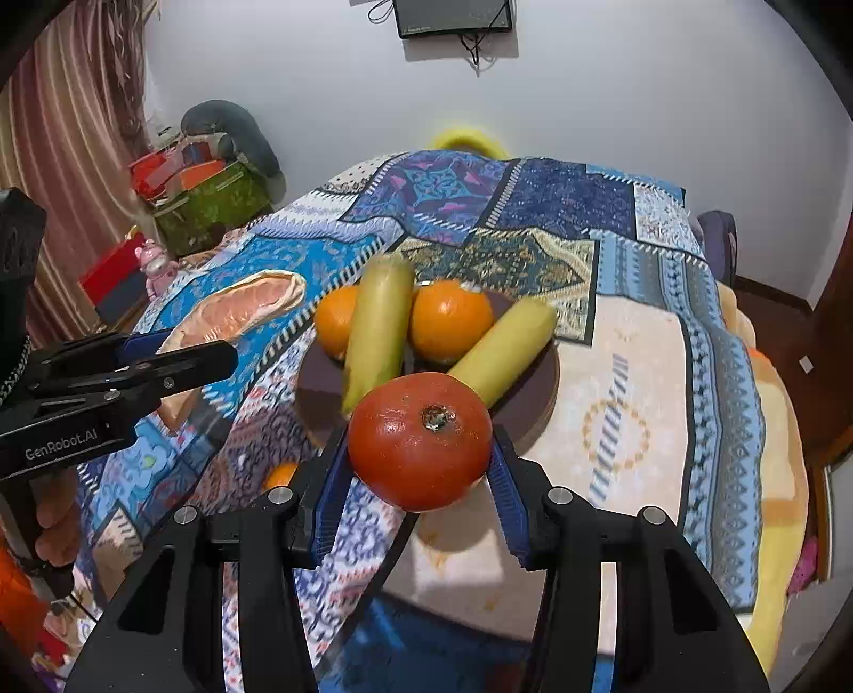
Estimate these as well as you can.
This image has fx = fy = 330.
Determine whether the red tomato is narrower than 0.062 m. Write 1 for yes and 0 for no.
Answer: 1
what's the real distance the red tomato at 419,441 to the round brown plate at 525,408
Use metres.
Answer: 0.128 m
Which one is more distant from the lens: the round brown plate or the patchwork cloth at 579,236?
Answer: the patchwork cloth
